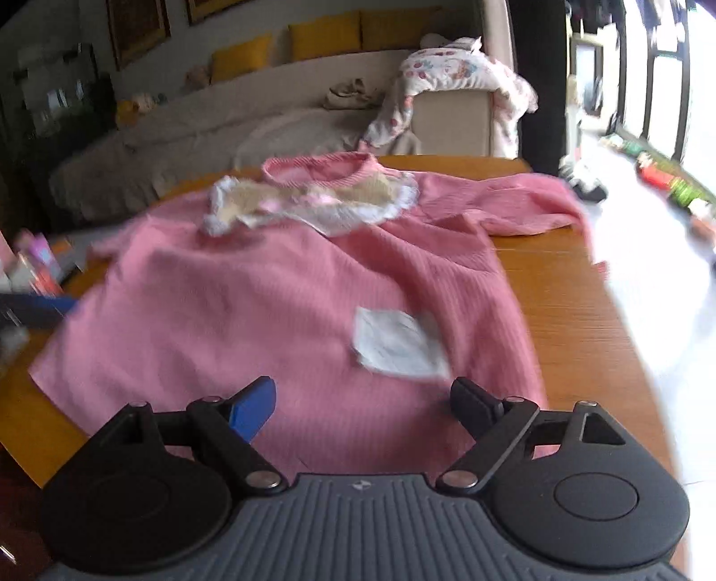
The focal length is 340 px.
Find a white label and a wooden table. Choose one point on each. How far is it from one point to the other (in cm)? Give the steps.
White label: pixel (398, 344), depth ~ 18.0 cm
Wooden table: pixel (577, 313), depth ~ 19.5 cm
Gap in the image plane ~ 12.9 cm
Depth gap = 19.5 - 18.0 = 1.5 cm
Straight-line distance = sqrt(gap in the image plane**2 + depth gap**2) = sqrt(12.9**2 + 1.5**2) = 13.0 cm
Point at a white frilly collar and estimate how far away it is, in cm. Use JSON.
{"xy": [313, 201], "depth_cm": 31.2}
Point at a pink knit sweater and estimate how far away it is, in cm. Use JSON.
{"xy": [251, 286], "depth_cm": 20.0}
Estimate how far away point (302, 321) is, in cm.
18.6
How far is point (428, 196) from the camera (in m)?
0.319
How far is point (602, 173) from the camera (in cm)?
174.0
